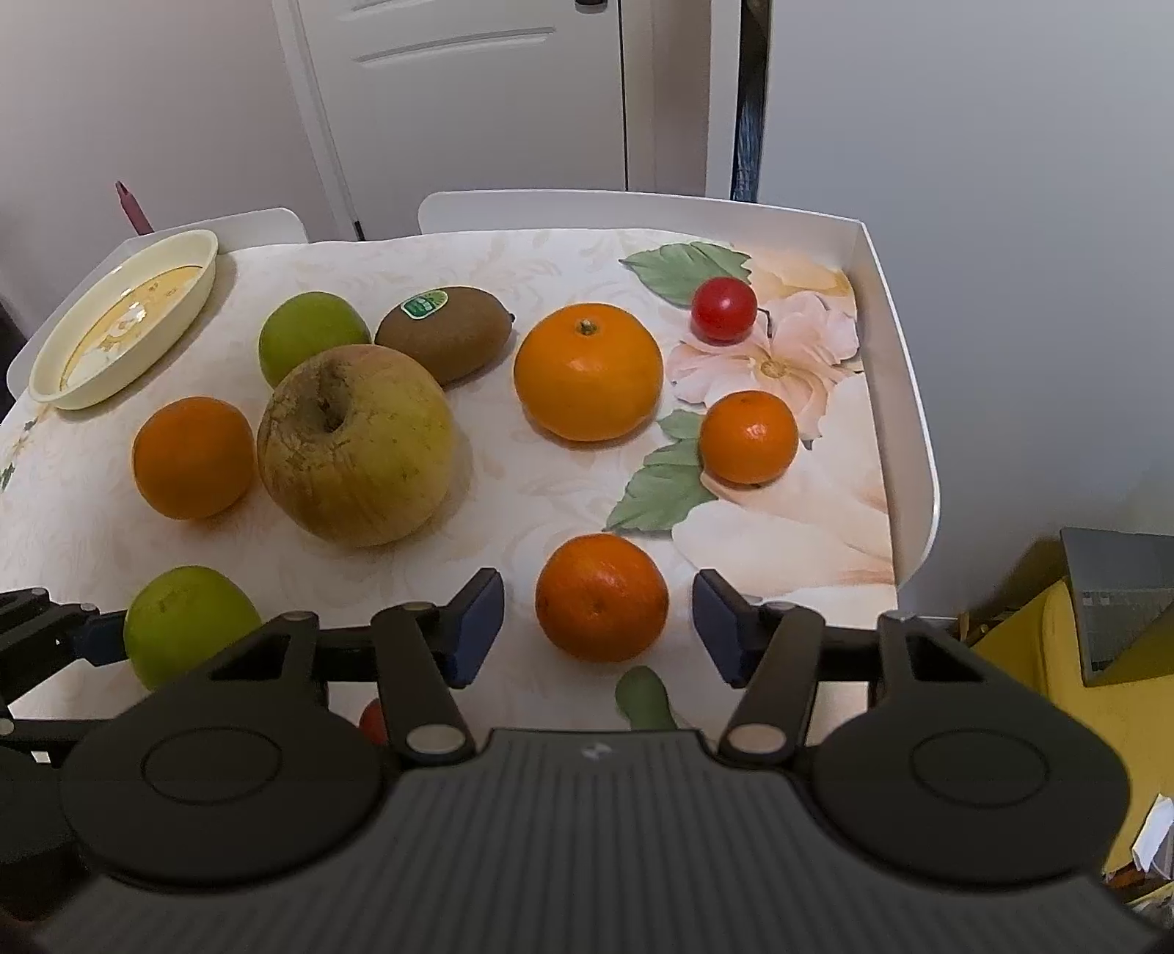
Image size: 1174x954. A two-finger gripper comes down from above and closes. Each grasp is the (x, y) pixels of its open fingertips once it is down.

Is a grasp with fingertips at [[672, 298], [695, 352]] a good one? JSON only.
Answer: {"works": false, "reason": "slips"}

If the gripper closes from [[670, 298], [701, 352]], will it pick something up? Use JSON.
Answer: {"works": false, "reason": "slips"}

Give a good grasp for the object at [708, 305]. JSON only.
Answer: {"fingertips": [[670, 313], [775, 329]]}

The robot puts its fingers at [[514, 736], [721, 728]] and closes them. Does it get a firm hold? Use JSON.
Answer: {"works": false, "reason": "misses"}

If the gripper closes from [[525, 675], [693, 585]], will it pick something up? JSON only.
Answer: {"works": true}

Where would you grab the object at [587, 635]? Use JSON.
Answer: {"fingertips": [[508, 624], [696, 601]]}

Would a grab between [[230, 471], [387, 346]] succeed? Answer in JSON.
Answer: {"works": false, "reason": "slips"}

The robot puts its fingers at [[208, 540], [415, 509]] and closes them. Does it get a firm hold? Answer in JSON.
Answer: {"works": false, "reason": "finger_hits_object"}

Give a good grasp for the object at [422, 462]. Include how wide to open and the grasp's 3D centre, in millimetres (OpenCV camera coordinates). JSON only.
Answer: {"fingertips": [[263, 528], [466, 395]], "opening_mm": 90, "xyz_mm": [-81, 3, 182]}

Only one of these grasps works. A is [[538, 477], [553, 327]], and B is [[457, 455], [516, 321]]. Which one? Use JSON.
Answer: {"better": "A", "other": "misses"}

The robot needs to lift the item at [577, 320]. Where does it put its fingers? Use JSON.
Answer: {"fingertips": [[492, 385], [688, 399]]}

